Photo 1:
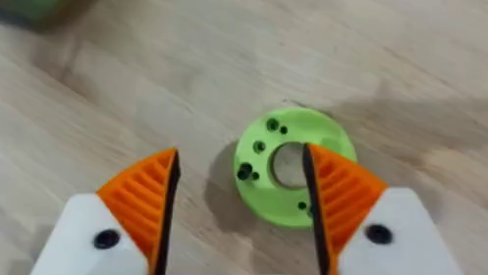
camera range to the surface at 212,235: 29.2 centimeters
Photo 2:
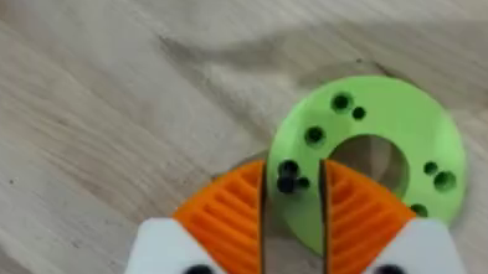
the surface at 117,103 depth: 23.2 centimeters
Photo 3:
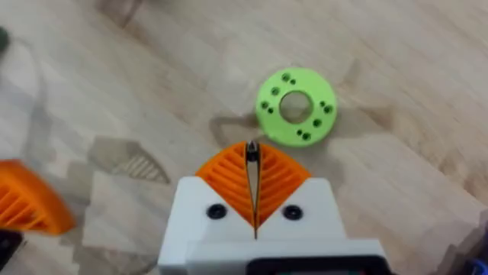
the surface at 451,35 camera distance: 31.5 centimeters
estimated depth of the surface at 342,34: 32.1 centimeters
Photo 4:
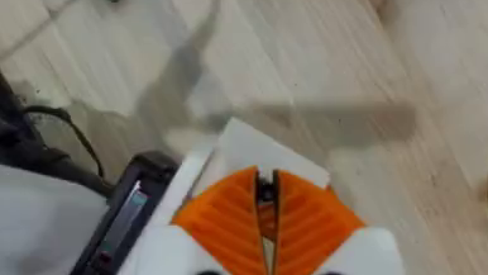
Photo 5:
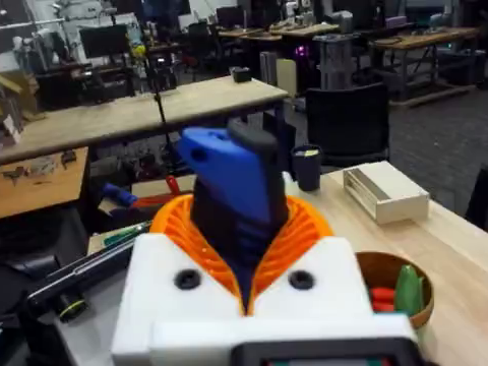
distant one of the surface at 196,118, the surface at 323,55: The surface at 323,55
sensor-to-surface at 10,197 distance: 160.0 centimeters
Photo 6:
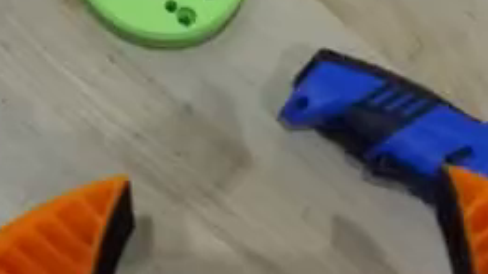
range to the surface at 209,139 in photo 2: 22.7 centimeters
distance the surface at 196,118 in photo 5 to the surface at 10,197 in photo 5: 130.6 centimeters
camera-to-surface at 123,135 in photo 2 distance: 23.3 centimeters
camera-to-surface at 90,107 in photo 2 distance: 23.4 centimeters
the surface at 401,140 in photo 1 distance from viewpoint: 26.7 centimeters
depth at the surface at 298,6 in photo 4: 37.3 centimeters
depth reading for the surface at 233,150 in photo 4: 19.8 centimeters
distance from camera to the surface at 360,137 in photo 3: 32.4 centimeters
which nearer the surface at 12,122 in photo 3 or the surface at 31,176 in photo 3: The surface at 31,176 in photo 3
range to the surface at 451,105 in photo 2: 20.9 centimeters
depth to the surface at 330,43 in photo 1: 27.9 centimeters
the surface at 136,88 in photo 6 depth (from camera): 35.0 centimeters
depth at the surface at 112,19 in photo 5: 425.2 centimeters
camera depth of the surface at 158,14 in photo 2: 22.4 centimeters
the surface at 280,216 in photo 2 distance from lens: 22.6 centimeters
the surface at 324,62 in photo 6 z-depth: 33.7 centimeters
